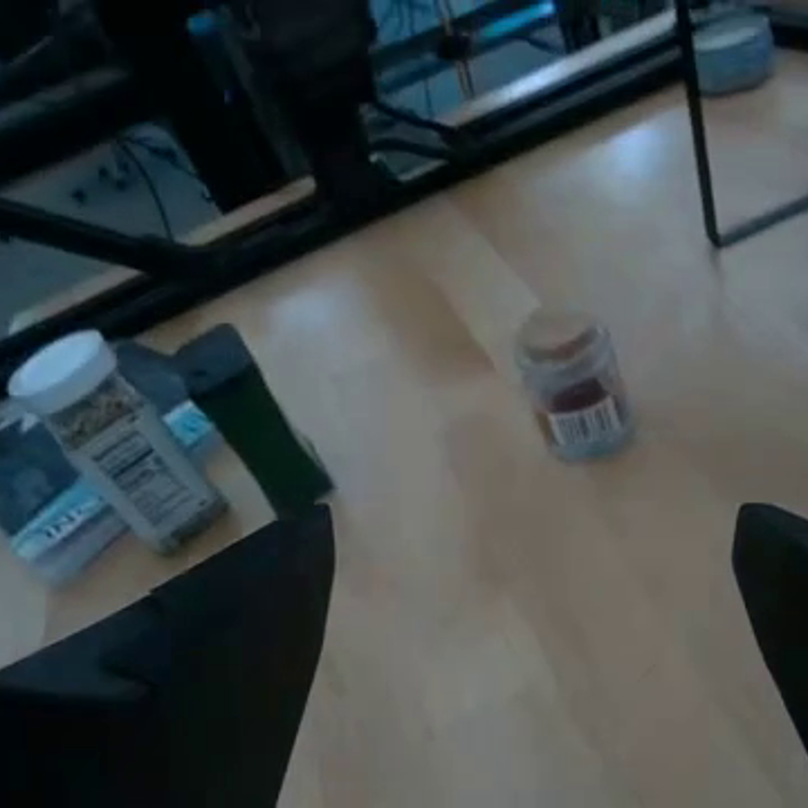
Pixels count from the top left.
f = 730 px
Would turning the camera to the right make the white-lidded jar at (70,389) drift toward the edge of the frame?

Yes.

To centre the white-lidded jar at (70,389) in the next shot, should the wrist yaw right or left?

Left.

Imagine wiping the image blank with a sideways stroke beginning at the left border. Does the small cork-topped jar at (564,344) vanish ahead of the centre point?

No.

